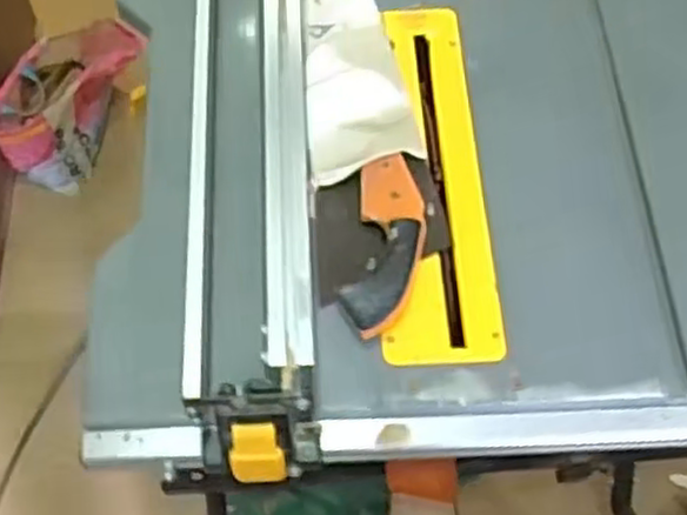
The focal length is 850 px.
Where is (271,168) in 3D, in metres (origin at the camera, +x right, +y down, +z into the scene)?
(-0.053, -0.064, 0.623)

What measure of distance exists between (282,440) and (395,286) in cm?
14.3

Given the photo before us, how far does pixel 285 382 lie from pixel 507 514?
105.3 centimetres

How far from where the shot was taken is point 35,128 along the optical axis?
152.3 centimetres

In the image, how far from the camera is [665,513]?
1.45m

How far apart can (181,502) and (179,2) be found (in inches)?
35.61

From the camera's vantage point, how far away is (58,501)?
53.95 inches

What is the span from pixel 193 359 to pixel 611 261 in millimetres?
348

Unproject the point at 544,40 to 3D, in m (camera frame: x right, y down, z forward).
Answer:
(0.179, -0.193, 0.778)

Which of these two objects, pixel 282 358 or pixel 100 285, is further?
pixel 100 285

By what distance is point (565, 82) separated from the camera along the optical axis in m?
0.76

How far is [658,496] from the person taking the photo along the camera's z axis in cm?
145.4

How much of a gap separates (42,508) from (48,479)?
48 mm

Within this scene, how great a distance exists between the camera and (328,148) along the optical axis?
70.2cm

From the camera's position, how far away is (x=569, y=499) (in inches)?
55.24

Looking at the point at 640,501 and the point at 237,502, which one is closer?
the point at 237,502

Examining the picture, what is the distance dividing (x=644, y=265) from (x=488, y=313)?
136 millimetres

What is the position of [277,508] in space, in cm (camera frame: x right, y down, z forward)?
(-9.7, 36.8, 121.8)

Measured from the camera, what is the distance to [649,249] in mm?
683

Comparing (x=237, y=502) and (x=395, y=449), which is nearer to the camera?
(x=395, y=449)

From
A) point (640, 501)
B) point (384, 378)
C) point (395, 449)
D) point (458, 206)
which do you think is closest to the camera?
point (384, 378)

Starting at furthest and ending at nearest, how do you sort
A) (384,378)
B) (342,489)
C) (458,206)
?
1. (342,489)
2. (458,206)
3. (384,378)

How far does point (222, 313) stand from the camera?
0.65m
